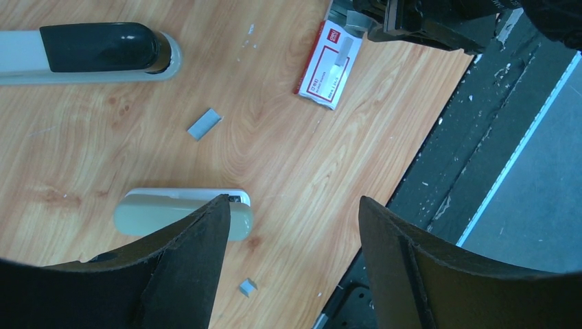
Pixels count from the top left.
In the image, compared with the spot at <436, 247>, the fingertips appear higher.
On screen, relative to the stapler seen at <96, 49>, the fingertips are lower.
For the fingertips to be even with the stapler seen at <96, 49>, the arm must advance 0.08 meters.
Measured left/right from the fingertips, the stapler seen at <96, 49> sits 0.12 meters left.
